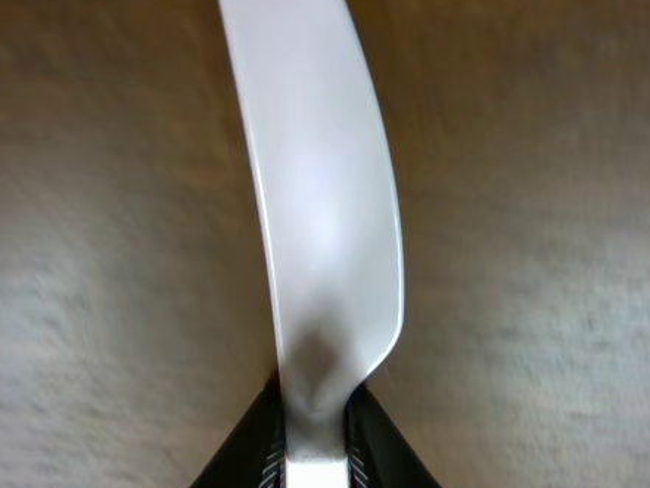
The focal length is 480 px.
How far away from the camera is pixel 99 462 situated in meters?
0.104

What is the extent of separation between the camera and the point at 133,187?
7.5cm

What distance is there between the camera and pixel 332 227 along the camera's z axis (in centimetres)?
7.7

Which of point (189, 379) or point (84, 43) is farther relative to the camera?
point (189, 379)

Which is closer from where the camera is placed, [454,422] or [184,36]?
[184,36]

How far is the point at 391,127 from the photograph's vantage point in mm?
71

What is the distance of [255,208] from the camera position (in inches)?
3.02

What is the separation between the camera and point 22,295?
85mm

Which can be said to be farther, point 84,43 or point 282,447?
point 282,447

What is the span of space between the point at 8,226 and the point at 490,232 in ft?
0.261

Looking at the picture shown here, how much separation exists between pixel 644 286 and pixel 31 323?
11.0 cm

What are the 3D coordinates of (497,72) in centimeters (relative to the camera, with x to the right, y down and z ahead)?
(2.4, -2.4, 6.8)

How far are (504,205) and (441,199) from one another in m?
0.010

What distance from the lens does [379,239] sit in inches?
3.10

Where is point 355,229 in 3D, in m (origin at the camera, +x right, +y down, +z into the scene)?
(0.005, -0.002, 0.078)

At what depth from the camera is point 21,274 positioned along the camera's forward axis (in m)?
0.083

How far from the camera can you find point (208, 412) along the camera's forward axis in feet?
0.317

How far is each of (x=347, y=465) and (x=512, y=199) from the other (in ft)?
0.216

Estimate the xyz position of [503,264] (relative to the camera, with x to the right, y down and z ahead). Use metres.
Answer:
(0.030, 0.004, 0.081)

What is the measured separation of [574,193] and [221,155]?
0.055 metres

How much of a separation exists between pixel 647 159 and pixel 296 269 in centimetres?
5.7
